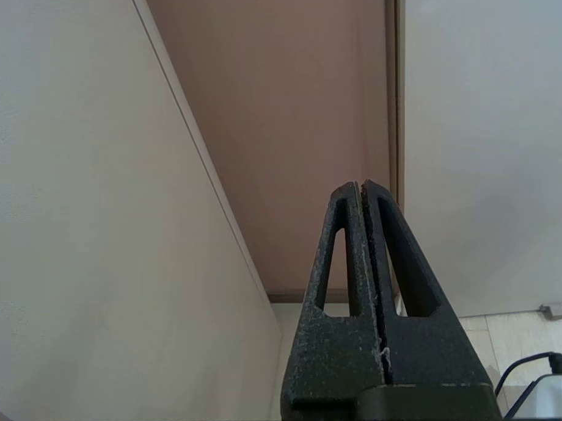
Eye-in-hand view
Input: I'd like the distance from the camera to the point at <188, 316>. [centimetres]
Output: 53.8
Input: What distance separates the point at <504, 283> from the point at <201, 178>? [centimetres]
Output: 61.0
Input: From the camera's point of view, which is nearer: the point at <503, 262> or the point at <1, 108>?
Output: point at <1, 108>
Input: Can you see whether the point at <201, 178> or the point at <504, 283> is farther from the camera?
Output: point at <504, 283>
Input: What's the range from the camera to the point at <201, 85>? [centimetres]
Output: 63.5
Input: Taking 100 centimeters as the threshold, is the point at <226, 345> beyond it from the camera? (Y/N)
Output: N
